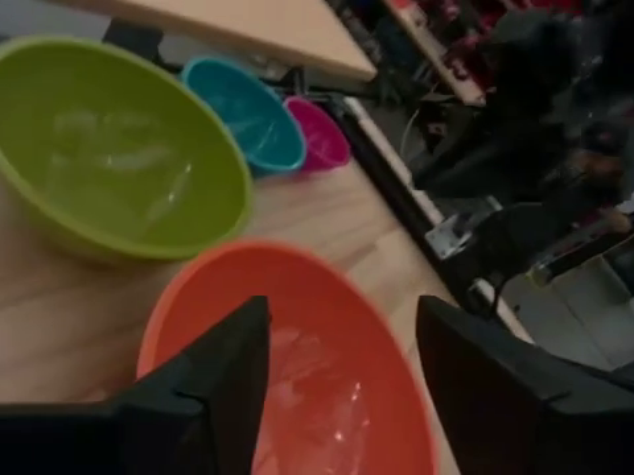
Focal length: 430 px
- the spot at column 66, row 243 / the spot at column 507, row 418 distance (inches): 10.2
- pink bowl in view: true
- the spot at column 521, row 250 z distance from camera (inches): 24.2
